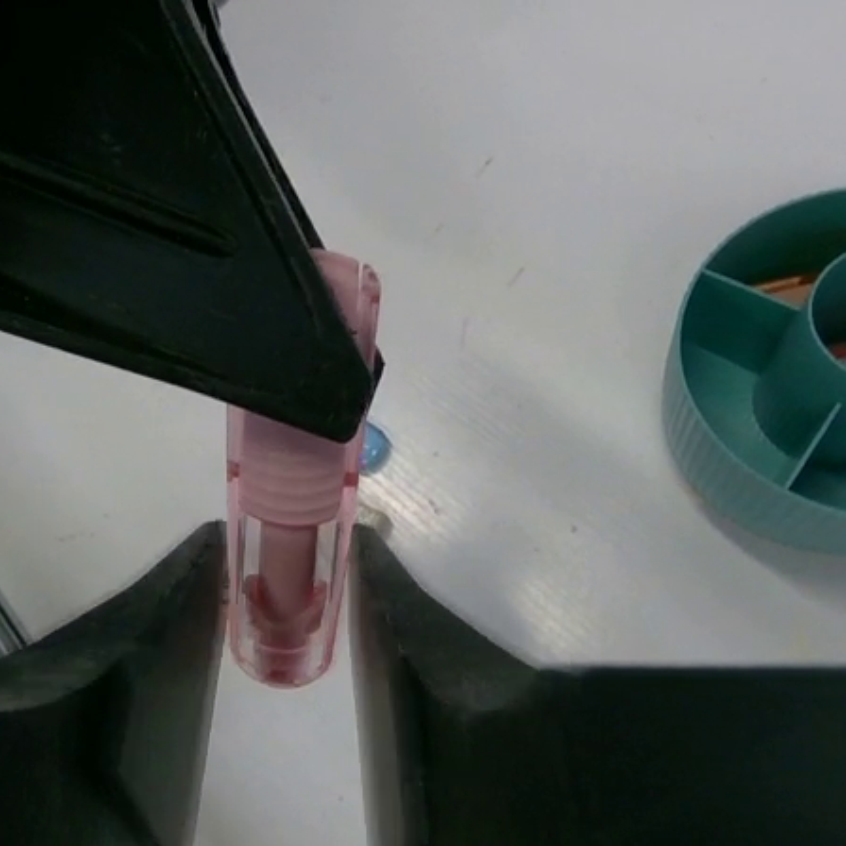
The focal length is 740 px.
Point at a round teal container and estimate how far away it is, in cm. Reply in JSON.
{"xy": [786, 442], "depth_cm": 34.4}
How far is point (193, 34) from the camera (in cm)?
10.9
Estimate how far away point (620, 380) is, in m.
0.42
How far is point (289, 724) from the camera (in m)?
0.41
